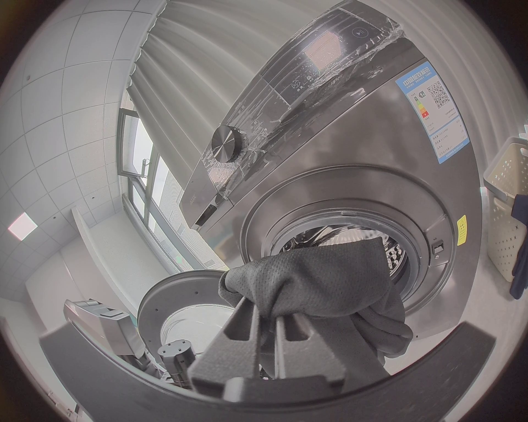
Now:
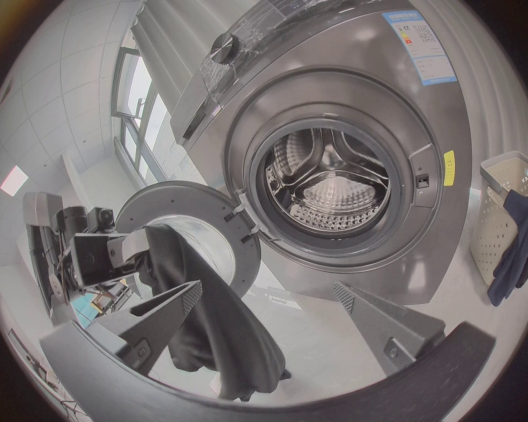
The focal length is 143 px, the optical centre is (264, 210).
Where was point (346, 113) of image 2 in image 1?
[361, 207]
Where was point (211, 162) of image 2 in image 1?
[228, 248]
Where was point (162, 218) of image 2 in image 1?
[188, 307]
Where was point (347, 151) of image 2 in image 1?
hidden
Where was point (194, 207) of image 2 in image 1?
[219, 295]
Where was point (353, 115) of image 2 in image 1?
[368, 208]
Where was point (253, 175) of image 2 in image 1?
hidden
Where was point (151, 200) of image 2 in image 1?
[175, 292]
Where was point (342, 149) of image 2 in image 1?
hidden
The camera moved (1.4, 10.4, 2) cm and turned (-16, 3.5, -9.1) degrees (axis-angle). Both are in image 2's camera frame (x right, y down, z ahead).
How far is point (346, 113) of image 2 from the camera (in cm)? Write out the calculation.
In image 1: (361, 207)
Lens distortion: too large to triangulate
Estimated depth: about 15.9 cm
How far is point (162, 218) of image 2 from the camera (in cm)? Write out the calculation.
In image 1: (188, 307)
Lens distortion: too large to triangulate
Estimated depth: about 30.7 cm
